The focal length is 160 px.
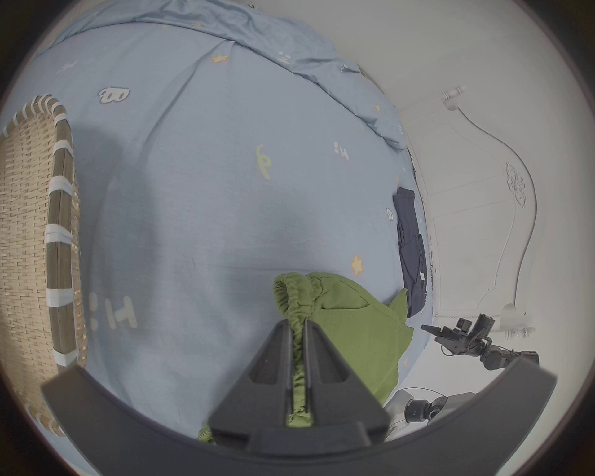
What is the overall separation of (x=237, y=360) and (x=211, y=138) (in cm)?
24.8

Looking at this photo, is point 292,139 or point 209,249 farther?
point 292,139

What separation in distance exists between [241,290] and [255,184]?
121mm

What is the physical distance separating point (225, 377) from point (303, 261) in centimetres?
16.2

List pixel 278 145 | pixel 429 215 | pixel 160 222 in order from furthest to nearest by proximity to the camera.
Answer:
pixel 429 215
pixel 278 145
pixel 160 222

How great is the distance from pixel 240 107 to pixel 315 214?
0.195 m

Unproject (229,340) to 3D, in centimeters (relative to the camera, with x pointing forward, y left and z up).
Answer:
(13.6, 6.8, -10.2)

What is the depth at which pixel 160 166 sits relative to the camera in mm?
121

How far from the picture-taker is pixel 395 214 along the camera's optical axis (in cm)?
44.4

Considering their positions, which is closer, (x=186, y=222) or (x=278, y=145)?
(x=186, y=222)

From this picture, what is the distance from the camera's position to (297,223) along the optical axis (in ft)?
0.694

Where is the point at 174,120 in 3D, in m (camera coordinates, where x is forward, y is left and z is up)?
(0.130, 0.143, 0.136)

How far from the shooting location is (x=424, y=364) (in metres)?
0.491

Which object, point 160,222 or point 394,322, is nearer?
point 160,222

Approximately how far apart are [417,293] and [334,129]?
546 millimetres

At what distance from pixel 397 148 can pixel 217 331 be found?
0.857 meters

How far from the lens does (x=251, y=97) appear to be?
0.199 m

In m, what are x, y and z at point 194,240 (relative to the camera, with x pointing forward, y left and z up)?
(0.135, 0.097, -0.002)

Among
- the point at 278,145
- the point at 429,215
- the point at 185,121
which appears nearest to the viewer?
the point at 185,121

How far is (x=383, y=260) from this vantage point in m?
0.345

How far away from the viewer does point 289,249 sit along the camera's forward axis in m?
0.197

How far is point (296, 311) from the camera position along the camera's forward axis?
0.295 ft

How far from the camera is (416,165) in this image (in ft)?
2.635
